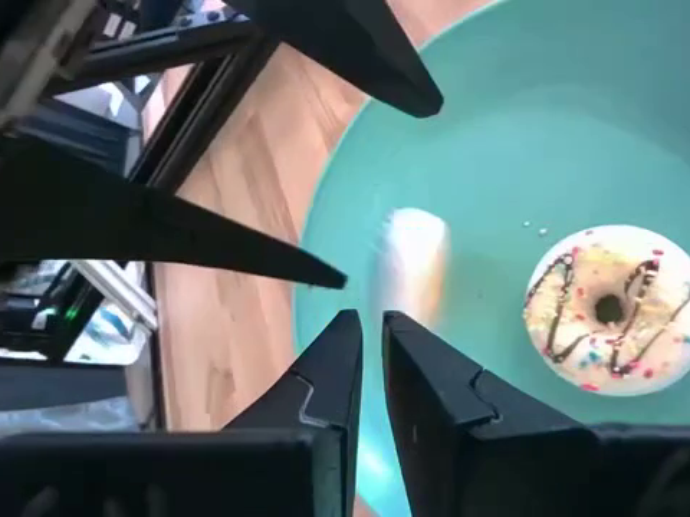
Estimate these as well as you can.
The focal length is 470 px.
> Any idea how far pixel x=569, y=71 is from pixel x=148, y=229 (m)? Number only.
0.153
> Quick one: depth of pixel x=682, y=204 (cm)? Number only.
13.8
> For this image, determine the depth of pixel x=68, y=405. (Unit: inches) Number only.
82.2
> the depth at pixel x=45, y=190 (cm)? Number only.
7.4
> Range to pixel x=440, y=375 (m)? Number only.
0.073
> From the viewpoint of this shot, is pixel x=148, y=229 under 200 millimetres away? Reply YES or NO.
YES
